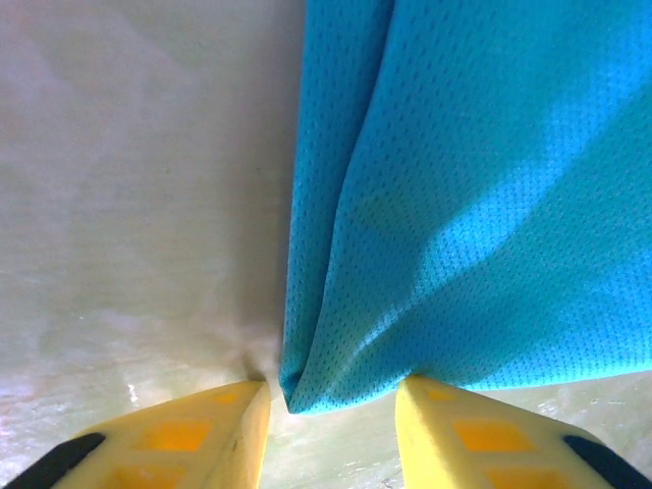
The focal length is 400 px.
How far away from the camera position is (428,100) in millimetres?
67

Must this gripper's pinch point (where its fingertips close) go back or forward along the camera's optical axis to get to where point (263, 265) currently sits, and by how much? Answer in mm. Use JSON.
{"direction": "back", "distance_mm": 23}

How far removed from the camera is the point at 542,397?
0.444 ft

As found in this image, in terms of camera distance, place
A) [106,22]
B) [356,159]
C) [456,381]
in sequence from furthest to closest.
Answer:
1. [456,381]
2. [356,159]
3. [106,22]

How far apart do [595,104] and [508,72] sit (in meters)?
0.023

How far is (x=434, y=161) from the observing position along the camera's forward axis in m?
0.073

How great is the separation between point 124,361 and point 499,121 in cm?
8.3

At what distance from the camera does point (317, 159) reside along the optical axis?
2.60 inches

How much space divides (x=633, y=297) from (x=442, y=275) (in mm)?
58

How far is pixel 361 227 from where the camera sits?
0.242 ft

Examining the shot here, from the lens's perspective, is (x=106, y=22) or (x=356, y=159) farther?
(x=356, y=159)

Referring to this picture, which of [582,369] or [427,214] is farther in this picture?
[582,369]

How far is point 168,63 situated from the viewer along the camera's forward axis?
51 millimetres

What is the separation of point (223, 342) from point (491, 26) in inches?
2.89

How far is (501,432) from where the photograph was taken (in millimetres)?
69

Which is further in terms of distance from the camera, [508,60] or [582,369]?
[582,369]

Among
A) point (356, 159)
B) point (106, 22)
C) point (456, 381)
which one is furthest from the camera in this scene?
point (456, 381)

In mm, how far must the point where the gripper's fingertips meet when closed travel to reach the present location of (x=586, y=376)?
74

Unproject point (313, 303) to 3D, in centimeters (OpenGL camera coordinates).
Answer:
(-0.3, -1.2, -7.9)

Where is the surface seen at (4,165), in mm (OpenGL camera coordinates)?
(-42, 10, -52)

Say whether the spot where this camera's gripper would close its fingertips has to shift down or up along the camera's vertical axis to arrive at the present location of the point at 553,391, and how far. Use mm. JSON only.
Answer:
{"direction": "down", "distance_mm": 21}

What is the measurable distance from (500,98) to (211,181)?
52 millimetres

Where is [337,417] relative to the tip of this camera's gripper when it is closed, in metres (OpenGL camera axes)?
(0.002, -0.016, -0.009)

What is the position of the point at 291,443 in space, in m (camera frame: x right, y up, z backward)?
(-0.009, -0.052, -0.105)

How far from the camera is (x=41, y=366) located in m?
0.069

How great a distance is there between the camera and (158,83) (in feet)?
0.171
